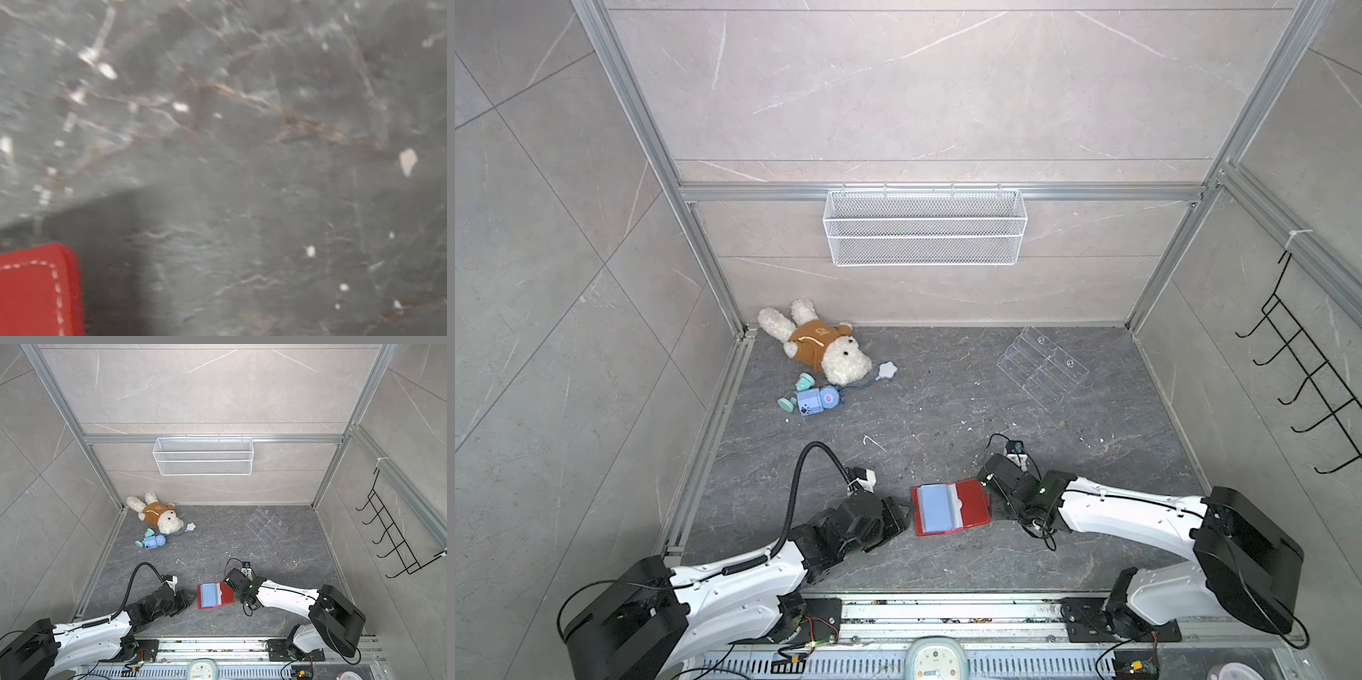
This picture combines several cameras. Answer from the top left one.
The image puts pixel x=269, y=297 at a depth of 11.5 cm.
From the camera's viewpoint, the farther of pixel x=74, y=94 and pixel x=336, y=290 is pixel x=74, y=94.
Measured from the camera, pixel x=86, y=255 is 12.7 cm away.
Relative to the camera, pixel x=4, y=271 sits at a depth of 10.5 cm.
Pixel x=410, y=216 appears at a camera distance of 10.8 cm.
